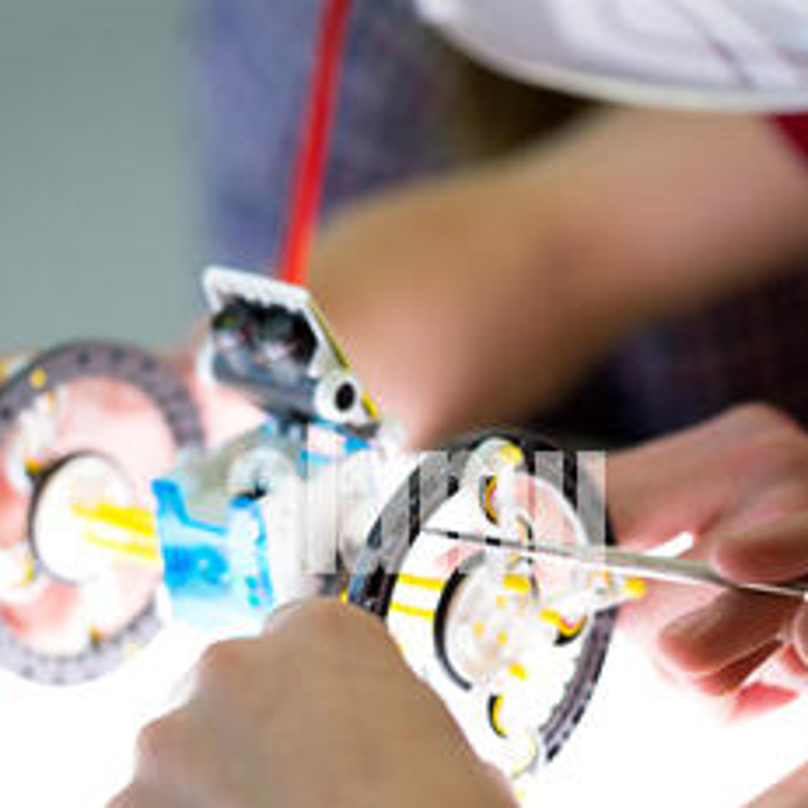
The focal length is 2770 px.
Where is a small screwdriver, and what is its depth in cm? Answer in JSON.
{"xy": [638, 564], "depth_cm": 53.4}
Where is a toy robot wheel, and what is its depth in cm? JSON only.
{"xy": [491, 592], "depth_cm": 55.6}
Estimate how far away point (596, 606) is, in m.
0.57
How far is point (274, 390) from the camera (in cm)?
58.0
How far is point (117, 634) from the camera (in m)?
0.63
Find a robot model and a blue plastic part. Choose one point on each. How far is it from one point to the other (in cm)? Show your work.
Robot model: at (281, 522), depth ≈ 55.5 cm
Blue plastic part: at (215, 564), depth ≈ 56.9 cm
Gap in the image plane ≈ 1.7 cm
Depth gap = 56.9 - 55.5 = 1.4 cm
Straight-line distance = sqrt(gap in the image plane^2 + depth gap^2) = sqrt(1.7^2 + 1.4^2) = 2.2 cm
